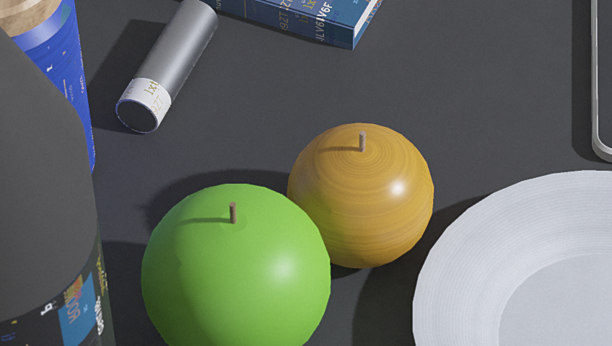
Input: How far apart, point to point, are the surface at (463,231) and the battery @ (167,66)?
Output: Around 15.8 centimeters.
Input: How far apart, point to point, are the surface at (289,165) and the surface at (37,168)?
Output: Around 27.7 centimeters.
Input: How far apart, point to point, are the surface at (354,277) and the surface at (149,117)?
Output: Around 12.1 centimeters.
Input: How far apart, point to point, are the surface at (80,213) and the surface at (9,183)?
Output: Around 3.5 centimeters.
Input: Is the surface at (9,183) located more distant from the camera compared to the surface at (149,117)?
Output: Nope.
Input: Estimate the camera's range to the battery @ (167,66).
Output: Around 78.1 centimeters.
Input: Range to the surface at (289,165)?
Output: Around 76.8 centimeters.
